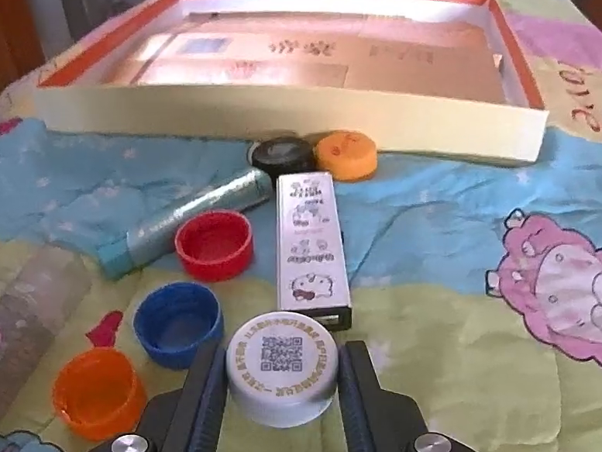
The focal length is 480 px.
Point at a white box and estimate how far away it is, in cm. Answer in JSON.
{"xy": [314, 286], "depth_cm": 16.3}
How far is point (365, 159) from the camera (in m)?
0.22
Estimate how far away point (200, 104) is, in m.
0.25
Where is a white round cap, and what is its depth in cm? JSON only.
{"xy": [279, 359], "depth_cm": 11.8}
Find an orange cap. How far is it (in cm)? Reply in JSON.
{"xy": [98, 391], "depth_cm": 14.4}
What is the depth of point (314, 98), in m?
0.23
